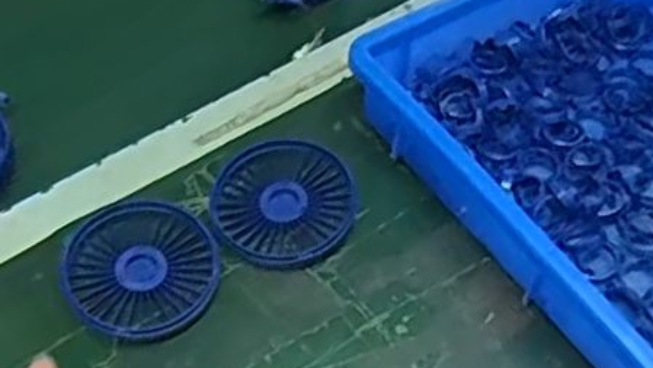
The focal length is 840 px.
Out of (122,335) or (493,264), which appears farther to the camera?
(493,264)

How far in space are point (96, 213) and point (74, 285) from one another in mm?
55

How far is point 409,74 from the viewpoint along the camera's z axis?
1.831 feet

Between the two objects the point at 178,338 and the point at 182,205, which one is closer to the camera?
the point at 178,338

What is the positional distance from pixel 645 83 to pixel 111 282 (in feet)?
1.212

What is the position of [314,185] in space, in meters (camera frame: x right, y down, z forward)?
(-0.007, 0.001, 0.512)

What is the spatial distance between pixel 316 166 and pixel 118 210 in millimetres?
123

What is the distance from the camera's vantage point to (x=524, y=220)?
44.3cm

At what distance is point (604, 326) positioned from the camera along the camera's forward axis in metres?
0.416

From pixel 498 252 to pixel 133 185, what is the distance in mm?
226

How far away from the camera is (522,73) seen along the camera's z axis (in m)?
0.572

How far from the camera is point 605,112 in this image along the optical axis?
1.817ft

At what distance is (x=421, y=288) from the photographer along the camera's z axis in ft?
1.599

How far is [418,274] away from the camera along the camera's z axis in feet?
1.616

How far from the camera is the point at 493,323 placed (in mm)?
480

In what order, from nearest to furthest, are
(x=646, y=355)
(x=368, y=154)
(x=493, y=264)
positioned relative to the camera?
1. (x=646, y=355)
2. (x=493, y=264)
3. (x=368, y=154)

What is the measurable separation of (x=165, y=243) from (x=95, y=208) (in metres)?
0.057

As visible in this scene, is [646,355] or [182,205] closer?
[646,355]

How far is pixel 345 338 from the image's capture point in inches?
18.41

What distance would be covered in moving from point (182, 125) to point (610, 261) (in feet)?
0.932

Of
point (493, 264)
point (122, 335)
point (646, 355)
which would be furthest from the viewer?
point (493, 264)

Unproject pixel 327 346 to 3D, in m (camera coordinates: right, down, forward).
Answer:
(0.001, 0.091, 0.464)

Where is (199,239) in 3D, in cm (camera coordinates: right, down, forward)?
(-7.5, 3.3, 48.8)
